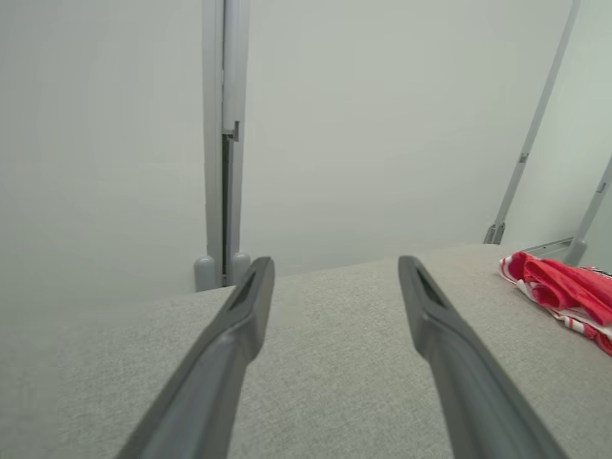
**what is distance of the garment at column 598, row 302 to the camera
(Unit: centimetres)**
~28.6 cm

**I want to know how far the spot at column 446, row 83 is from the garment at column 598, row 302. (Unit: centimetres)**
~63.4 cm

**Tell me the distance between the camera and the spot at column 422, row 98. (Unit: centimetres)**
~73.0 cm

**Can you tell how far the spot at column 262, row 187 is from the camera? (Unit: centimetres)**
~64.2 cm

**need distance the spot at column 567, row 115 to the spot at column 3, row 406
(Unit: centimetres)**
~146.5 cm

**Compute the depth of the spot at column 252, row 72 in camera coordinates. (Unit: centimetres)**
~55.5 cm

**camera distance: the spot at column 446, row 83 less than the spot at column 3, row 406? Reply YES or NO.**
NO

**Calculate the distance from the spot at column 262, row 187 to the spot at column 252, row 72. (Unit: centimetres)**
~20.5 cm

